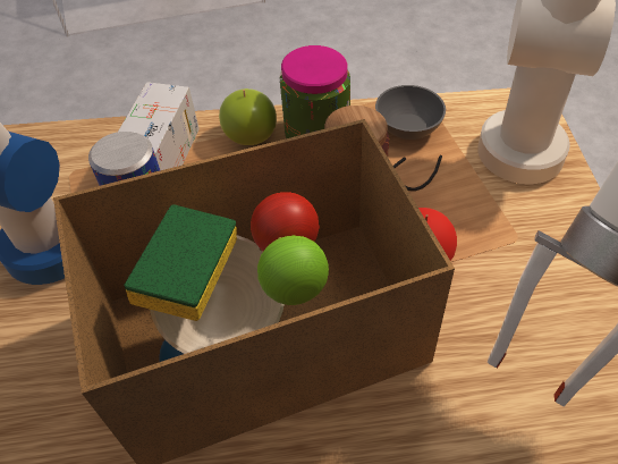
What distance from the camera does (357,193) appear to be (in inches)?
28.19

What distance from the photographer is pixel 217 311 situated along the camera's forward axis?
63.2 cm

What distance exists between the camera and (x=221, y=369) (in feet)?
1.668

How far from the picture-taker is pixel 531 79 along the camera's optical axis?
2.327 ft

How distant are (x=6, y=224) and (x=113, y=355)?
0.190 meters

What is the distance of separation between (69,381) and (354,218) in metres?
0.350

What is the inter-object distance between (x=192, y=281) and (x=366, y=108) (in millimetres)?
303

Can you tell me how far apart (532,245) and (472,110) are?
9.90 inches

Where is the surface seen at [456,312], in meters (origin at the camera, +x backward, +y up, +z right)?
(-0.686, -0.090, 0.165)

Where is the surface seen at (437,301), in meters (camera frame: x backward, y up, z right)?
(-0.550, -0.062, 0.114)

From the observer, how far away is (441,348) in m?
0.659

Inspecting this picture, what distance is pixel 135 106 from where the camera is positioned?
811mm

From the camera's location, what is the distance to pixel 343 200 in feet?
2.350

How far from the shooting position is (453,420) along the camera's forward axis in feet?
2.000

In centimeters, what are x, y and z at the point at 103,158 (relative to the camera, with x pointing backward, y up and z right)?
(-68.5, 7.7, -21.3)

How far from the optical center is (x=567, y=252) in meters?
0.485
